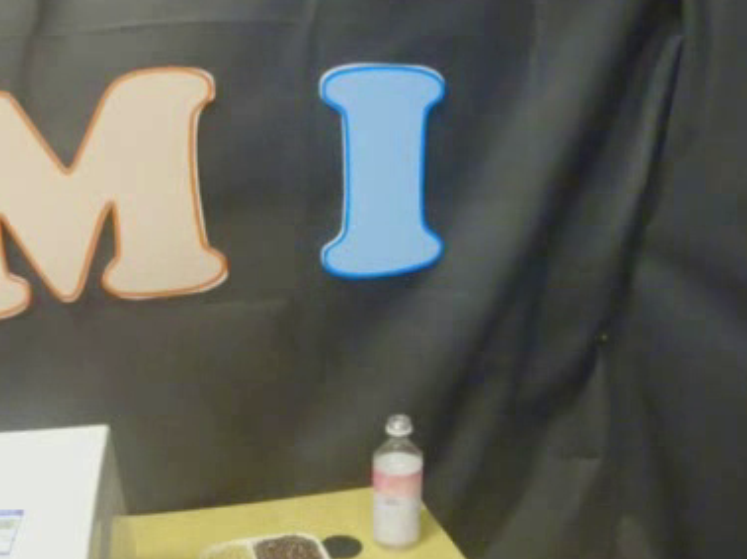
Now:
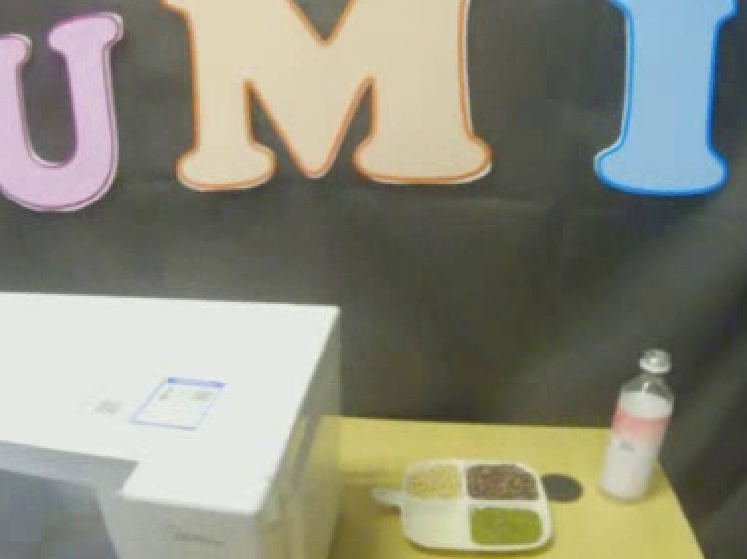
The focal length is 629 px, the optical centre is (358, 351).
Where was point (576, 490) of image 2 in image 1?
[355, 547]
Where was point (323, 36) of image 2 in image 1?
[65, 165]
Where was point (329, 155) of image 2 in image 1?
[79, 279]
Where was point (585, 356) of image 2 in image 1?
[338, 427]
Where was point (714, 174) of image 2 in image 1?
[430, 250]
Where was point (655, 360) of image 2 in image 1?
[398, 424]
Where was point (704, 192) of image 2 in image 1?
[423, 267]
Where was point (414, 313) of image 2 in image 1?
[179, 408]
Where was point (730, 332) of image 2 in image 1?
[466, 384]
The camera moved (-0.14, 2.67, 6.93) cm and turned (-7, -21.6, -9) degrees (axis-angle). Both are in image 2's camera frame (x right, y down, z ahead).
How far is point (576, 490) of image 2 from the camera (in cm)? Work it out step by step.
Match in image 1: (355, 547)
Lens distortion: too large to triangulate
Estimated depth ≈ 65.4 cm
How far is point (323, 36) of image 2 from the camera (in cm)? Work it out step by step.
Match in image 1: (65, 165)
Lens distortion: too large to triangulate
Estimated depth ≈ 61.1 cm
